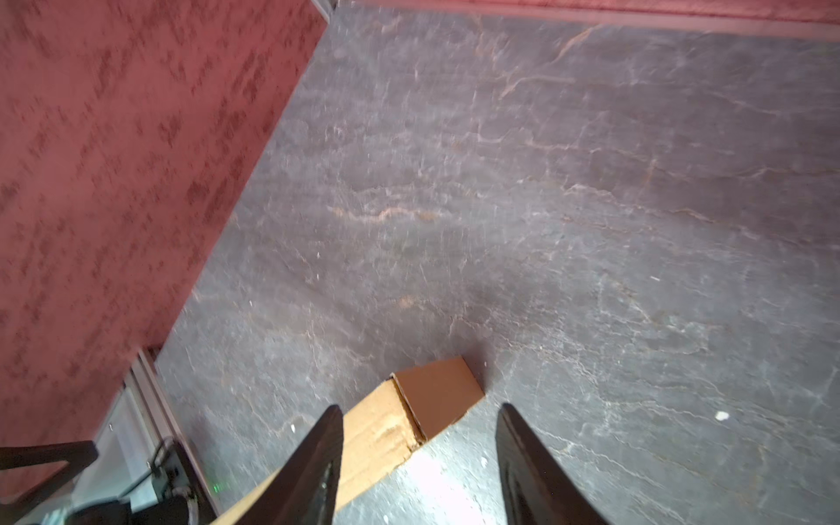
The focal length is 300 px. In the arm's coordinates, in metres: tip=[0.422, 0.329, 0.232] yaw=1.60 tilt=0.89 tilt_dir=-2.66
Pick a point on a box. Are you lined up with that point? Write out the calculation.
Box: at (436, 390)
Spot straight below the gripper: (520, 377)
Gap right in the picture ≈ -0.043 m
Gap up in the picture ≈ -0.004 m
Picture right, in the arm's axes = (cos(yaw), sin(yaw)) = (cos(1.60), sin(1.60)) = (-0.029, 1.000)
Picture up, in the arm's axes = (-sin(yaw), cos(yaw)) = (-1.000, -0.029)
Move = gap right × picture right + gap up × picture up = -0.043 × (-0.029, 1.000) + (-0.004) × (-1.000, -0.029) = (0.005, -0.043) m
Goal = tip + move = (0.422, 0.329) + (0.005, -0.043) = (0.427, 0.286) m
Length of the move = √(0.005² + (-0.043)²) = 0.043 m
Lined up (within 0.02 m)? 0.043 ≥ 0.02, so no
